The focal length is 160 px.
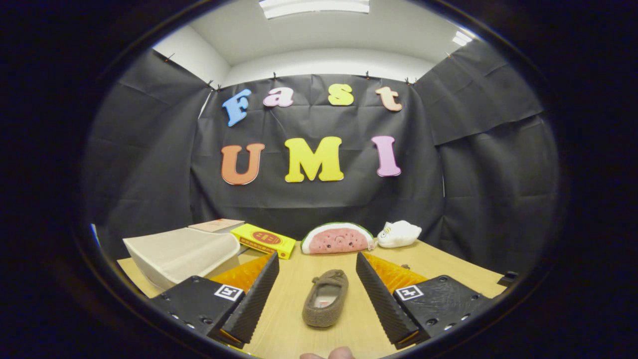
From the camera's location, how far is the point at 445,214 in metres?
0.85

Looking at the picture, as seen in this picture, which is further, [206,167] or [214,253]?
[206,167]

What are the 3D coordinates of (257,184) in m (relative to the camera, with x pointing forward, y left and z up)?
(0.959, 0.420, -0.020)

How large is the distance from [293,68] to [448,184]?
1.70 metres

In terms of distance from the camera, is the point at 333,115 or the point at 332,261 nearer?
the point at 332,261

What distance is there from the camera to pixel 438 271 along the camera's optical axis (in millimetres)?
313

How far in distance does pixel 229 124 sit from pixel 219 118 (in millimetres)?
165

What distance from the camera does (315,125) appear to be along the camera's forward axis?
1012mm

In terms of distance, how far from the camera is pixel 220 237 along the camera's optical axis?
33.2 centimetres

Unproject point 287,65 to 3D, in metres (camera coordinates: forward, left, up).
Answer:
(1.119, 0.351, 1.308)

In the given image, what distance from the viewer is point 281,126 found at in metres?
1.01

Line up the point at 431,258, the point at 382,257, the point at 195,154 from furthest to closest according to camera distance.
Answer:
the point at 195,154, the point at 382,257, the point at 431,258

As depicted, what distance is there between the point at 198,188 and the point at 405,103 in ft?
5.82

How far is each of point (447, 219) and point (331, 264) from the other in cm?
86.5

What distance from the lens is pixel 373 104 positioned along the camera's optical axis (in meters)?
1.03

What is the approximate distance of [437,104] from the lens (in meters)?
0.84

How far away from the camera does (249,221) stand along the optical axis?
0.92 m

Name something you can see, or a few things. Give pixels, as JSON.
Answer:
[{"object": "person", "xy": [343, 354]}, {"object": "wooden table", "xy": [448, 269]}]
